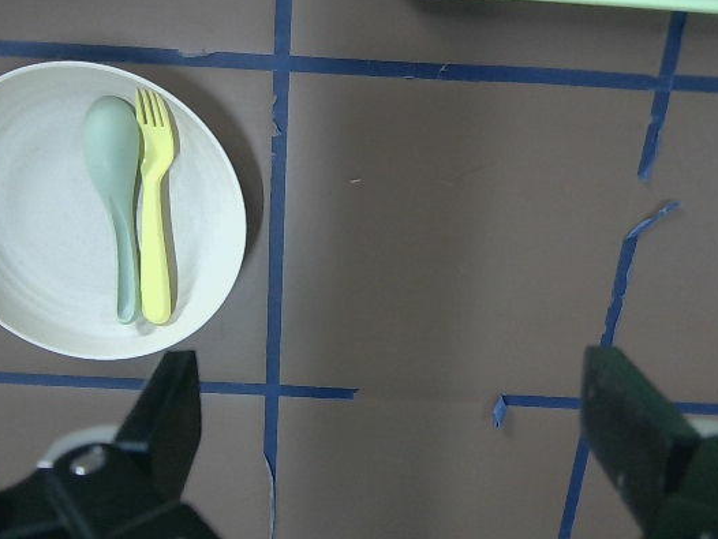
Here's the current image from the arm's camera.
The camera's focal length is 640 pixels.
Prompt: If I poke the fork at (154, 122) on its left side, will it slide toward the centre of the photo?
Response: Yes.

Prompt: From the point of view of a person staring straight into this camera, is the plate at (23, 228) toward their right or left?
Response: Right.

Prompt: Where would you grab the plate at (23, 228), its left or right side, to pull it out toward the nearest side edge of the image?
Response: Left.

